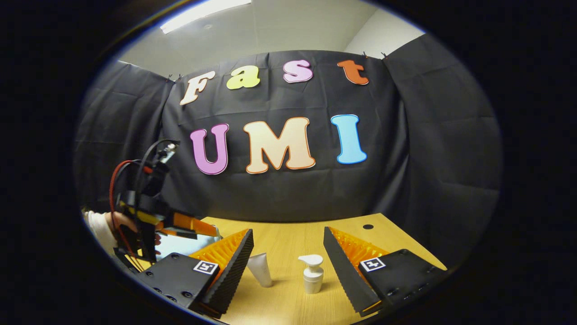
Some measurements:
pixel (362,138) depth (from camera) (millimeters) ... 720
viewer distance to pixel (343,145) (millimeters) ... 734
measured depth of pixel (248,169) (millimeters) ... 781
pixel (397,141) distance to camera (millimeters) ... 682
